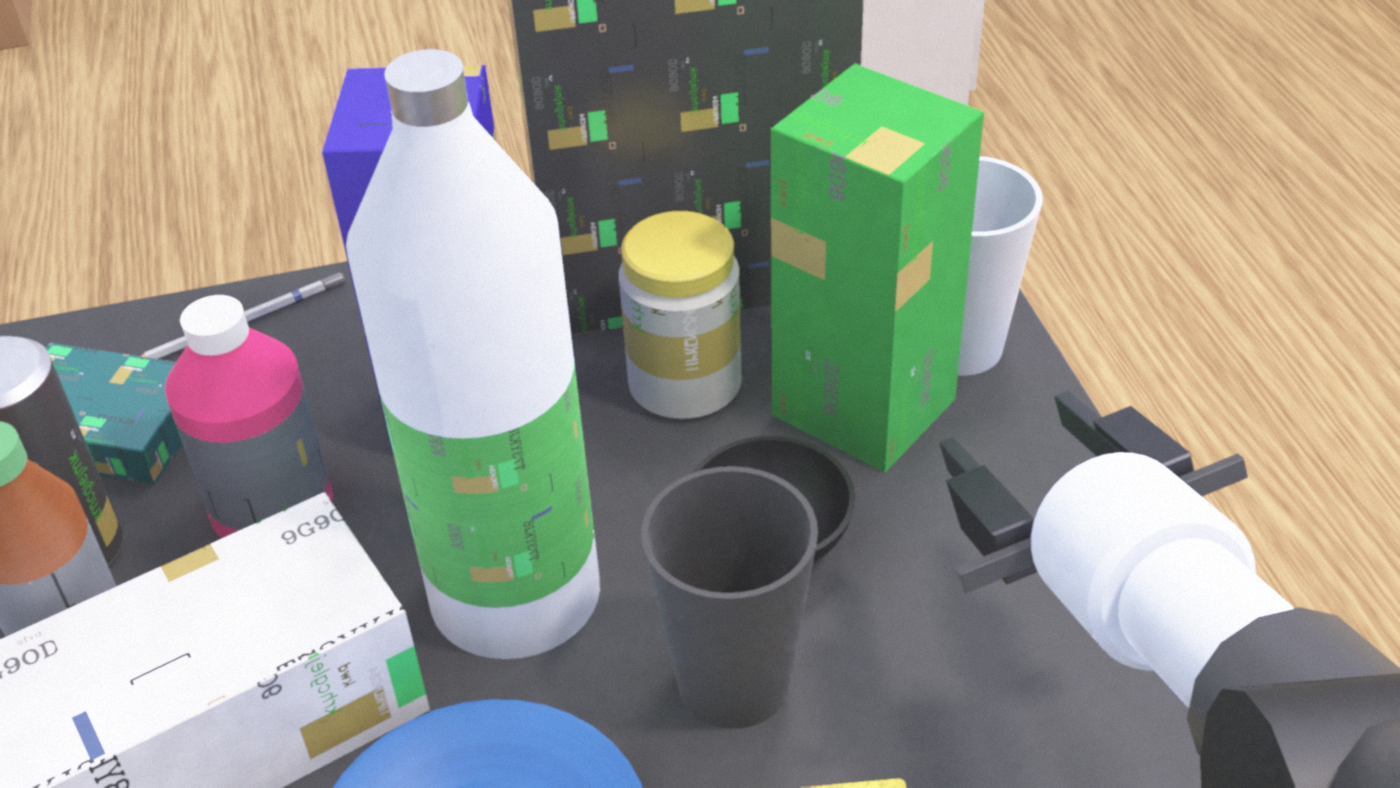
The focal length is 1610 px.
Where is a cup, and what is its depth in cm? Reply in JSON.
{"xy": [731, 554], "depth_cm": 76.9}
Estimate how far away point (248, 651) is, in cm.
71.5
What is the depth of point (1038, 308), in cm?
211.2
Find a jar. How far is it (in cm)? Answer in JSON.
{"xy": [681, 314], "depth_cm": 86.2}
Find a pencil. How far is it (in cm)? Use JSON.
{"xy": [258, 312], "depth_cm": 99.6}
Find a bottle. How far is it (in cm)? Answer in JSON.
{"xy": [475, 371], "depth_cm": 67.1}
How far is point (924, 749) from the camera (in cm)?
75.6
